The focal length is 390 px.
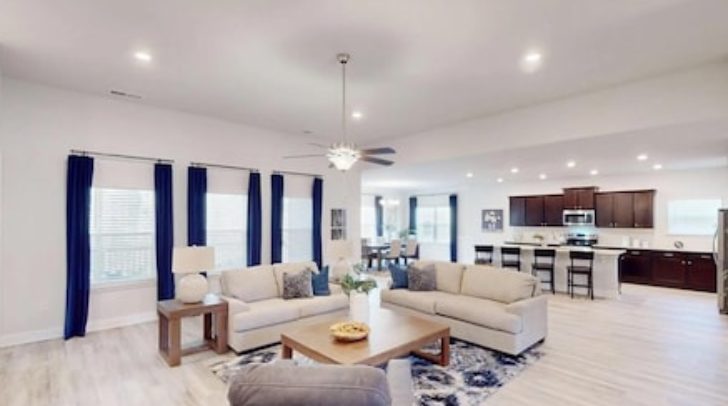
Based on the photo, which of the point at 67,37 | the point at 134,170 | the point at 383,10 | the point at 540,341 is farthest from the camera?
the point at 134,170

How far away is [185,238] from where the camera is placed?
232 inches

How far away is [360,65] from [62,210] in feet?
13.6

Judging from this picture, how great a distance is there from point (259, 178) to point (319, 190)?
48.6 inches

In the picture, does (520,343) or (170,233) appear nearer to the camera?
(520,343)

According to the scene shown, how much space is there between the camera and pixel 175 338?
3922mm

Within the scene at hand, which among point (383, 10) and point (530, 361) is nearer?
point (383, 10)

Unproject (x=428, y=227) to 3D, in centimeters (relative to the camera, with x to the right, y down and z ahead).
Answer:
(239, 89, 1386)

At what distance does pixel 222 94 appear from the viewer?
504 cm

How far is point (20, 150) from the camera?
477 cm

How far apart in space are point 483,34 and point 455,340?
10.9 ft

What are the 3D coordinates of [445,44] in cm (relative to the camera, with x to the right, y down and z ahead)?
(75, -143, 352)

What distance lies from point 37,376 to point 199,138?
3561 mm

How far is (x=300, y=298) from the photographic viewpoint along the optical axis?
490 cm

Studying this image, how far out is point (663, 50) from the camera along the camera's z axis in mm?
3578

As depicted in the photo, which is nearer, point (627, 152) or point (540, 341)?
point (540, 341)

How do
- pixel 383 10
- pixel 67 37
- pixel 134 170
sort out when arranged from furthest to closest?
pixel 134 170
pixel 67 37
pixel 383 10

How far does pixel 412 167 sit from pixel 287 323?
4.22m

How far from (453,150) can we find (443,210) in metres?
7.28

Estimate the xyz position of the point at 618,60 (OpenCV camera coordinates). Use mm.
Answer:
(2561, -1420, 3806)

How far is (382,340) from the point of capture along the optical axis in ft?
11.3

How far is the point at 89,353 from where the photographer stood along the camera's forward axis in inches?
170

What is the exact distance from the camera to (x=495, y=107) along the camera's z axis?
211 inches
